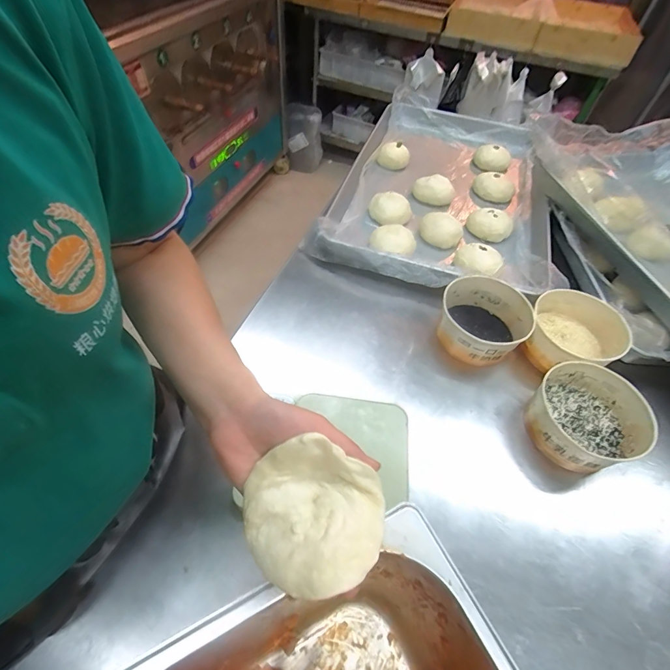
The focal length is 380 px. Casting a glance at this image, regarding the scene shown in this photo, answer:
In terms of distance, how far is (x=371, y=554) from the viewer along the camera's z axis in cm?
25.0

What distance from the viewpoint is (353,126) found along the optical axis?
257.8 centimetres

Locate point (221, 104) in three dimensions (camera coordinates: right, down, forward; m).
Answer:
(-0.509, -1.031, 1.688)

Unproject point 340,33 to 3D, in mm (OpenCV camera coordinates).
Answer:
(33, -1788, 2237)

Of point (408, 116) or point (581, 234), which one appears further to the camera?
point (408, 116)

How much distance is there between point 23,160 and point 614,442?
0.630 meters

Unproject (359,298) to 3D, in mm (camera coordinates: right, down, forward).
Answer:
(42, -64, 654)

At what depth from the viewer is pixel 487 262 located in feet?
2.191

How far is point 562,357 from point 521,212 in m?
0.445

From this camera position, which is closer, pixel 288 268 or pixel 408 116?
pixel 288 268

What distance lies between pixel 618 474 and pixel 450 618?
1.151ft

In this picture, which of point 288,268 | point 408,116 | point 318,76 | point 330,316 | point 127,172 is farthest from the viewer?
point 318,76

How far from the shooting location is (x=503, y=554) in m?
0.425

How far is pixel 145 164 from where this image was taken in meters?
0.277

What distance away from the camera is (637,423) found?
19.30 inches

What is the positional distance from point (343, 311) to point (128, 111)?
0.418 meters

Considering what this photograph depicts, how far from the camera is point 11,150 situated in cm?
17.3

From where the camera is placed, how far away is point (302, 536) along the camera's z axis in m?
0.259

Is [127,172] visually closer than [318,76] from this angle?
Yes

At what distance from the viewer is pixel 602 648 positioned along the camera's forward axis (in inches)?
14.73

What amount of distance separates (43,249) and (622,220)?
0.864 meters

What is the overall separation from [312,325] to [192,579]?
357 millimetres

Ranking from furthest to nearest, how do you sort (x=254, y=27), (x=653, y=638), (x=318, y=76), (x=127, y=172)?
(x=318, y=76), (x=254, y=27), (x=653, y=638), (x=127, y=172)
